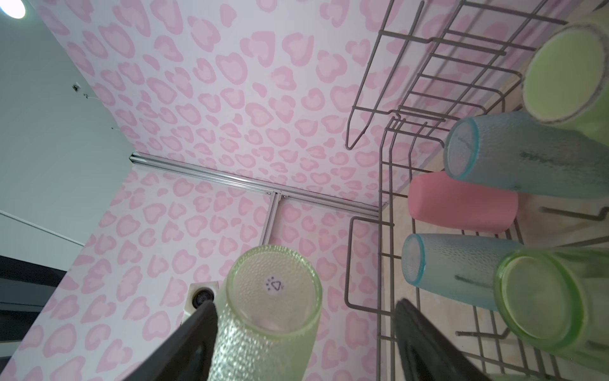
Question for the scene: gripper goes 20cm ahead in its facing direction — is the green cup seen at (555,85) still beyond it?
No

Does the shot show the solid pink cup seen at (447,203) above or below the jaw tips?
Above

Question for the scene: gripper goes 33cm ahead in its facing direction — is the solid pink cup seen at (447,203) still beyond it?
No

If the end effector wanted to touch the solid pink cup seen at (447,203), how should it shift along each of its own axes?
Right: 18.2cm, then down: 4.3cm, then forward: 16.7cm

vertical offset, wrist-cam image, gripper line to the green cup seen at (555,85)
Up: 8.3cm

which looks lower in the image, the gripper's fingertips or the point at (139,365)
The point at (139,365)

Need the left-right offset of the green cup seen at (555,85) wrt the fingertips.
Right: 17.5cm

